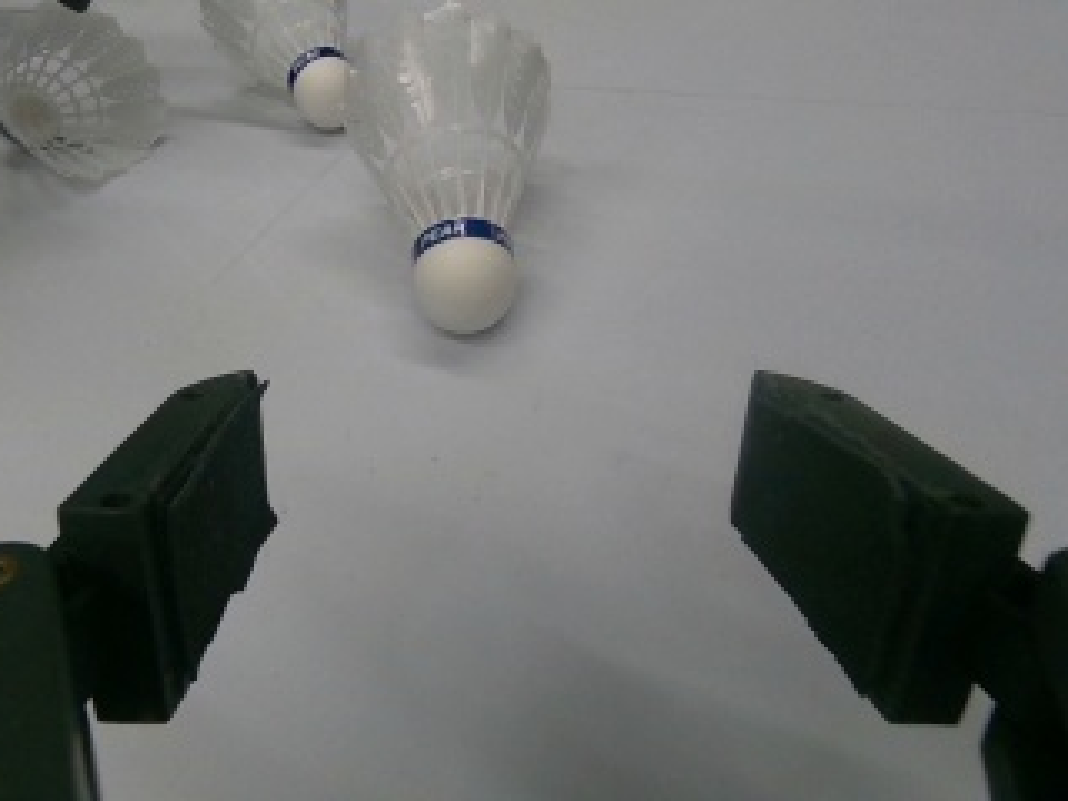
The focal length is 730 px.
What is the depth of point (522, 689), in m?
0.126
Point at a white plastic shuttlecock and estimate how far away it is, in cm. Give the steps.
Position in the image: (452, 75)
Edge pixels: (365, 160), (521, 174)
Size in pixels = sqrt((521 - 365)**2 + (174 - 160)**2) = 157 px
Physical size ~ 4.2 cm
Distance = focal length * physical size / size in pixels = 730 * 4.2 / 157 = 19.5 cm
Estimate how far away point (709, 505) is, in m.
0.144
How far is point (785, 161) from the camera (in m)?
0.219
